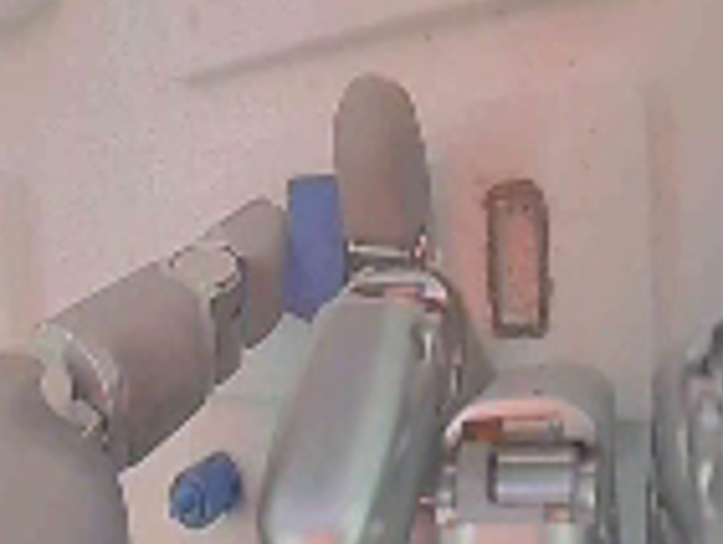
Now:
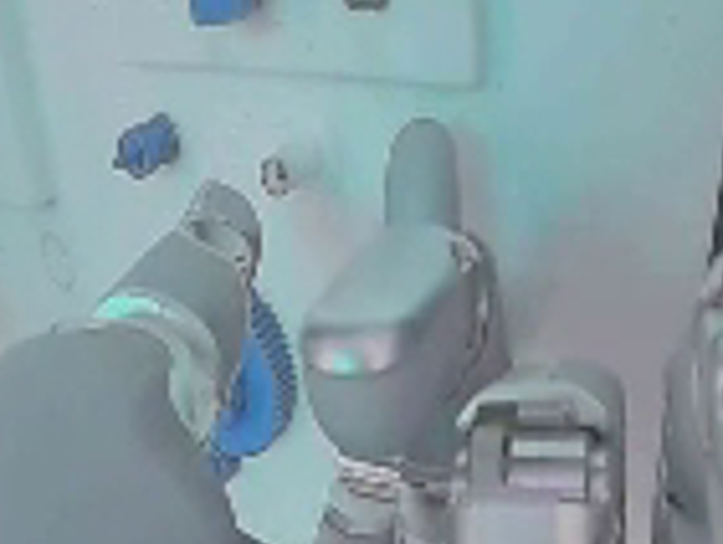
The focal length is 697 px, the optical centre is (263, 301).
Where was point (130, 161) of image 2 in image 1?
[186, 508]
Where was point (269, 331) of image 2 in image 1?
out of view
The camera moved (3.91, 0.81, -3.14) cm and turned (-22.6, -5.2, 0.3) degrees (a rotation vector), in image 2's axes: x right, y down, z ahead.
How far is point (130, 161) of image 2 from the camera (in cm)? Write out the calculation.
Match in image 1: (186, 508)
Lens distortion: too large to triangulate
Depth ~ 20.9 cm
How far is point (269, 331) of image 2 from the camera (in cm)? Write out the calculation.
Match in image 1: out of view, so can't triangulate
Depth ~ 21.8 cm
